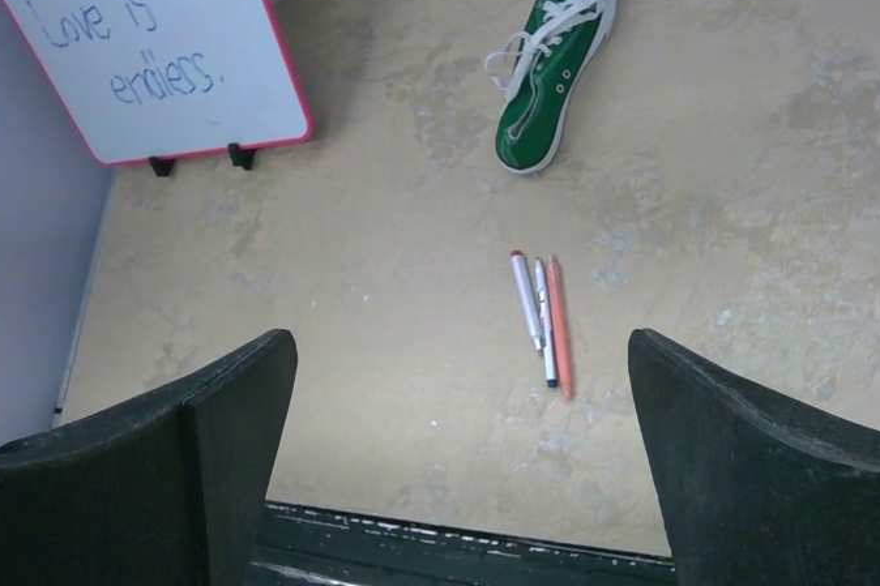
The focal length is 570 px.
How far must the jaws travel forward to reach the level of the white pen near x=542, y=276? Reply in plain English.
Along the gripper's pointing direction, the white pen near x=542, y=276 lies ahead of the fingertips by 27.9 centimeters.
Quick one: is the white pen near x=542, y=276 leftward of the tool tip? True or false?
False.
